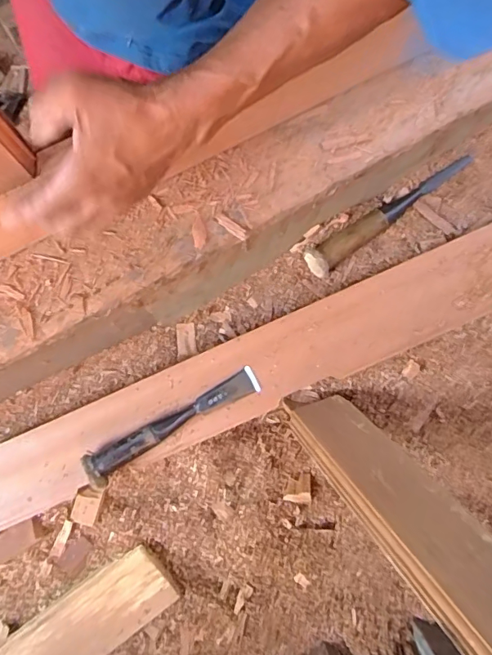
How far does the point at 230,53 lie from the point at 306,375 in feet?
1.270

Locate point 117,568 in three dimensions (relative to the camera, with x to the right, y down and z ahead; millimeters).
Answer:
(-166, 311, 627)

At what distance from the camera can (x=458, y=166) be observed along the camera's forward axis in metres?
0.696

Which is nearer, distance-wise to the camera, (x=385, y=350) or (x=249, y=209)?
(x=249, y=209)

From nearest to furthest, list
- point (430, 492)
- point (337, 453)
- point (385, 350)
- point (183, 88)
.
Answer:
1. point (183, 88)
2. point (430, 492)
3. point (337, 453)
4. point (385, 350)

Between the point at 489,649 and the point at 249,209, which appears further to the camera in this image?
the point at 249,209

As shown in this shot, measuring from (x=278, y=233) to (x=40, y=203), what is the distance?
324mm

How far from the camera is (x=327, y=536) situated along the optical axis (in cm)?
62.0

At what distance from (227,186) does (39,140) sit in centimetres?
20.3

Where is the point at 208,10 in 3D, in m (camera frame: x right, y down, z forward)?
(-0.035, -0.295, 0.451)

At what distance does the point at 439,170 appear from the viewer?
2.275 ft

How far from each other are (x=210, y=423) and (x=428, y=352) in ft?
0.986

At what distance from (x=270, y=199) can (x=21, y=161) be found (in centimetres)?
23.6

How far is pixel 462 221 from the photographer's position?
679 mm

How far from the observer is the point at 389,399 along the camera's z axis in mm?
648

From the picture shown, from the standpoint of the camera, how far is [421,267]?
63.1 centimetres

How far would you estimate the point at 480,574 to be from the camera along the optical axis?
0.401 metres

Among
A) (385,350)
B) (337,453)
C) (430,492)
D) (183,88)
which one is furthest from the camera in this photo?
(385,350)

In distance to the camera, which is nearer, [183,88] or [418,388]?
[183,88]

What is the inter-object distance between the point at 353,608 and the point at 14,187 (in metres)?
0.581

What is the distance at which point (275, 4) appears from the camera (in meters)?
0.330

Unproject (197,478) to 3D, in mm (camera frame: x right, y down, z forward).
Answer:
(-66, 206, 661)

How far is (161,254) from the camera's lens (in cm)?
49.5
